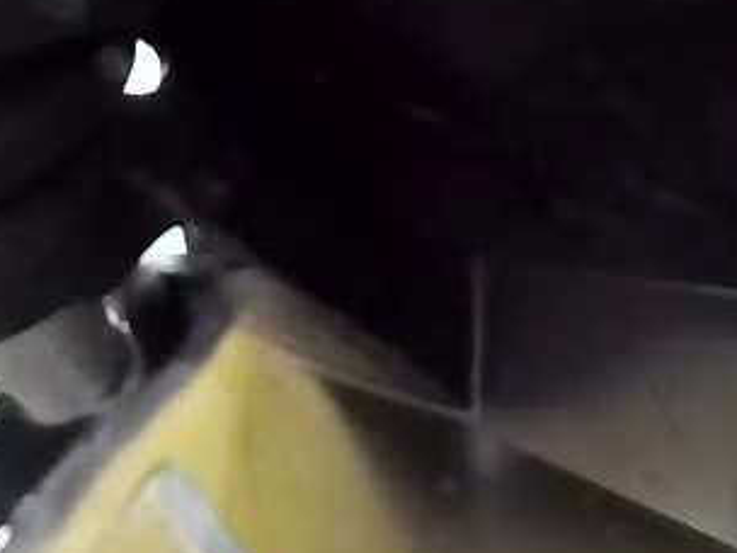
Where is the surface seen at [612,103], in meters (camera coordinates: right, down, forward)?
(0.025, -0.018, 0.082)

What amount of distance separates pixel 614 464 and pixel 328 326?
0.040 meters

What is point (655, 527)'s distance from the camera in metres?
0.094

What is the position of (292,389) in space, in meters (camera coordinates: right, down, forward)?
(-0.010, 0.015, 0.099)

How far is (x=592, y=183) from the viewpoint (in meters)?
0.091

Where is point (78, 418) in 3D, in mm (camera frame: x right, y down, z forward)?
(-38, 19, 91)

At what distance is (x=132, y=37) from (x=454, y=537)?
2.62 inches

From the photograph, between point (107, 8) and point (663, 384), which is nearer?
point (107, 8)

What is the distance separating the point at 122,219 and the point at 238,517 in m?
0.044

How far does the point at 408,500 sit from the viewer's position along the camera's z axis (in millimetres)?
93

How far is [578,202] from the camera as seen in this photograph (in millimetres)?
94

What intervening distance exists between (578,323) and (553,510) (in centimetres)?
2.5

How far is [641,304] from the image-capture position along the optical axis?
4.12 inches

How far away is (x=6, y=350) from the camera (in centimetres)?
7.6

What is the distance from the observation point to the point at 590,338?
0.340ft

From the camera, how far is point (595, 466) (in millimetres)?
98

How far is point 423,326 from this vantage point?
0.316 ft

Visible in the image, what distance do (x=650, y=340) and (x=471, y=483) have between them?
31 mm
